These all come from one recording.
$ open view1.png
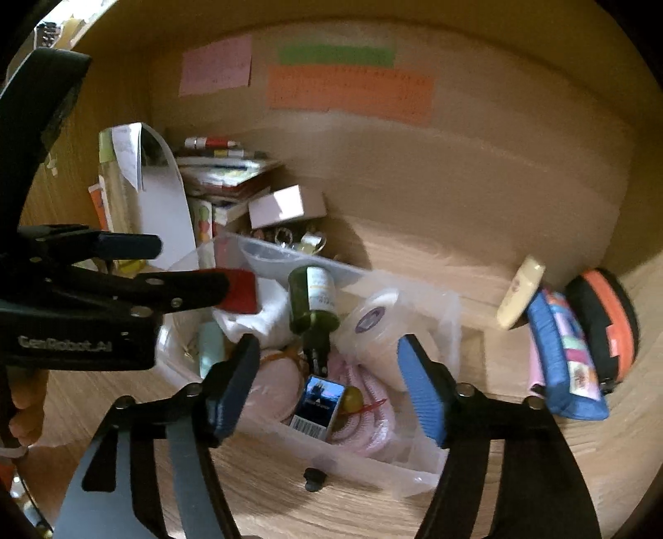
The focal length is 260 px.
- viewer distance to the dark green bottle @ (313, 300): 20 cm
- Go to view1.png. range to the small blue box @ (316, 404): 15 cm
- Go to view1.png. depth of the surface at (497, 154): 22 cm
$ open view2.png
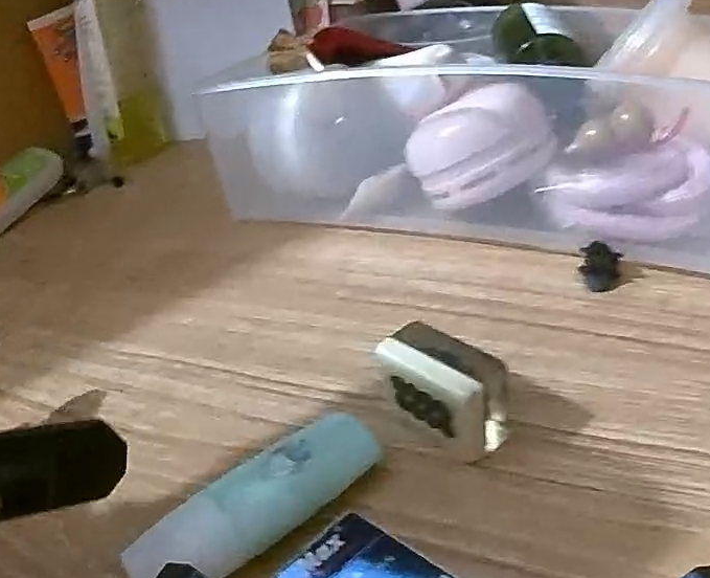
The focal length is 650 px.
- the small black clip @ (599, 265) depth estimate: 22 cm
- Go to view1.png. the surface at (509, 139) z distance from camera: 21 cm
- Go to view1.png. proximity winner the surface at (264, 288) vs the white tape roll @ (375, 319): the white tape roll @ (375, 319)
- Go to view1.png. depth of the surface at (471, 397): 7 cm
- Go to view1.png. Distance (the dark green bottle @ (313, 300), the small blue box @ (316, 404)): 8 cm
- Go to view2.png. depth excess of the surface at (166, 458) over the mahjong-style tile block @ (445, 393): 3 cm
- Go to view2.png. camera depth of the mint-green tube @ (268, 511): 15 cm
